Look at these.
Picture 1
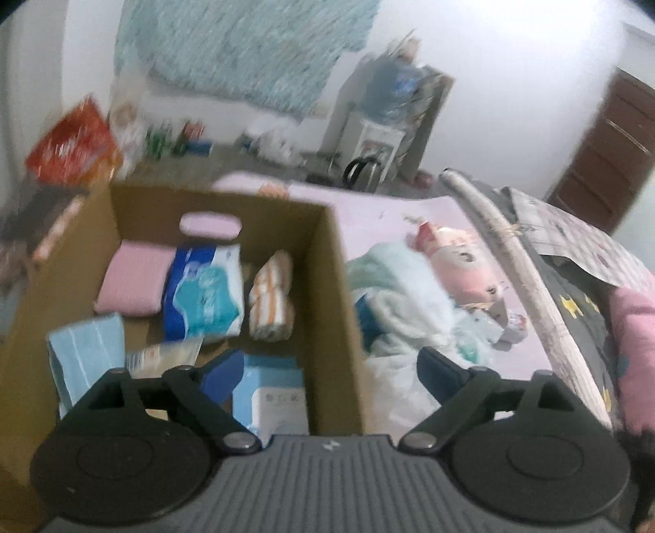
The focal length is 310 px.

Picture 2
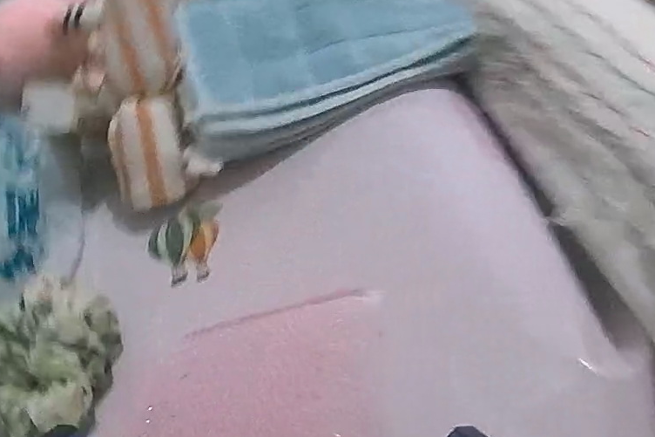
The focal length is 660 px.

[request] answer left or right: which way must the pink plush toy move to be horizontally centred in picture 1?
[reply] left
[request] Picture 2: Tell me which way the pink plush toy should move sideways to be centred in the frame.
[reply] right
